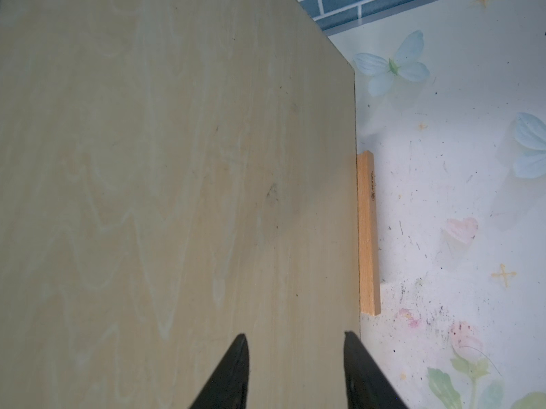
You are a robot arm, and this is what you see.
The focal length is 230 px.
| camera proximity the point at <143, 141> vs the point at <69, 259> | point at <69, 259> |
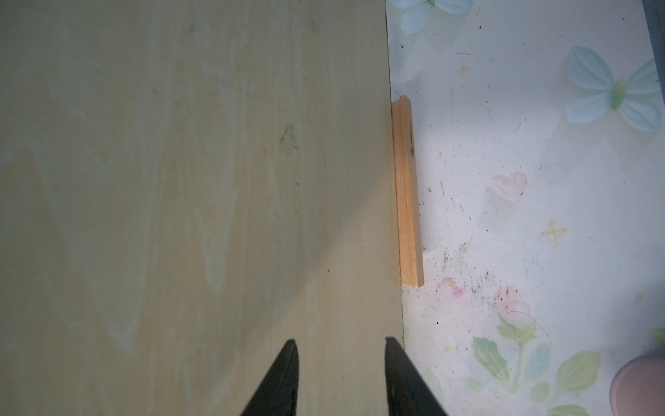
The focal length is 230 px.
| camera proximity the point at <474, 136> vs the point at <345, 284> | point at <345, 284> |
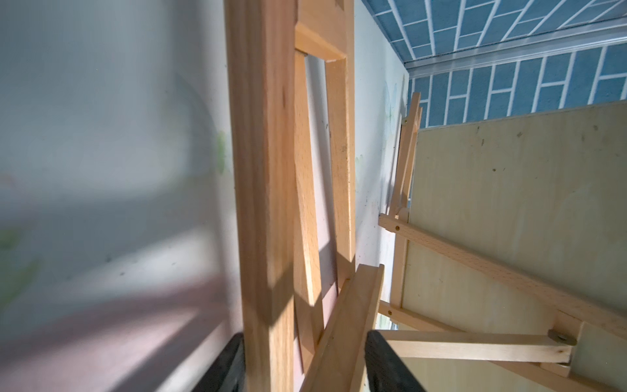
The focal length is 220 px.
| camera proximity the point at <314, 341> vs the point at <136, 138> | point at <136, 138> |
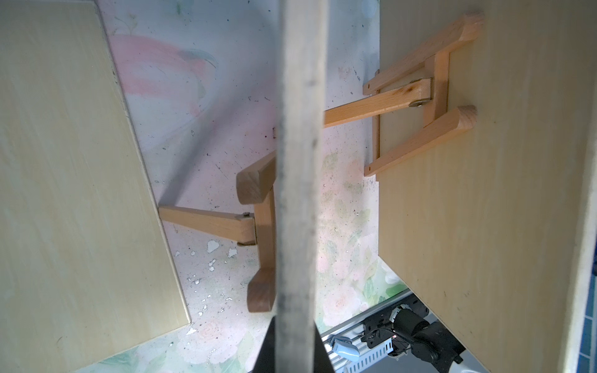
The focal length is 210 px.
| camera proximity the point at <129, 153> vs the point at <236, 298> | point at <129, 153> |
